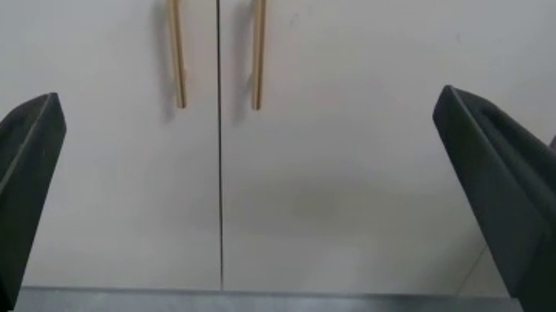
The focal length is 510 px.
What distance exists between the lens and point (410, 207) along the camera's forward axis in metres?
0.727

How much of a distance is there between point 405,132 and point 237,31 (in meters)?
0.246

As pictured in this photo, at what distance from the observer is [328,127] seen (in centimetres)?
59.8

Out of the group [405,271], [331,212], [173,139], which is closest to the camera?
[173,139]

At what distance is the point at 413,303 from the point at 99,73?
2.495 ft

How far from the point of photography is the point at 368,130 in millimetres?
607

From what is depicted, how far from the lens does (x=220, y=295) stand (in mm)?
970

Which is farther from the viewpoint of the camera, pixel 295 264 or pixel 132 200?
pixel 295 264

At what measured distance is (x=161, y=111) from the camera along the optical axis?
56.3cm

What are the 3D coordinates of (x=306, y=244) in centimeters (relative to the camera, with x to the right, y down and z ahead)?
(4.0, 13.3, 78.0)

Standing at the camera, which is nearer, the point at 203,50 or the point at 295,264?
the point at 203,50

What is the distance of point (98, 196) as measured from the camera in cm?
66.7

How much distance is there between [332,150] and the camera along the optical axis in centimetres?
62.8

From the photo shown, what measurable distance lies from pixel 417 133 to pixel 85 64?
1.278 ft

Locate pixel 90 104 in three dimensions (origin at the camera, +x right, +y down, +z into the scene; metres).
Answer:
(-0.214, -0.059, 0.546)

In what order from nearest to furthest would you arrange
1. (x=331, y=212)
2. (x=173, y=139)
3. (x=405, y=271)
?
(x=173, y=139) → (x=331, y=212) → (x=405, y=271)

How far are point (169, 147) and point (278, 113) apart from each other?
5.63 inches

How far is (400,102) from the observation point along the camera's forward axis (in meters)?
0.577

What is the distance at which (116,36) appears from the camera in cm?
48.0

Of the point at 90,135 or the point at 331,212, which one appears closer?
the point at 90,135

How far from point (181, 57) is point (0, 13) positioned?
18.1 cm

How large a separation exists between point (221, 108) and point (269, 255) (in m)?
0.315

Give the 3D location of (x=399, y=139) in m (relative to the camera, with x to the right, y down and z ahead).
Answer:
(0.142, -0.021, 0.623)
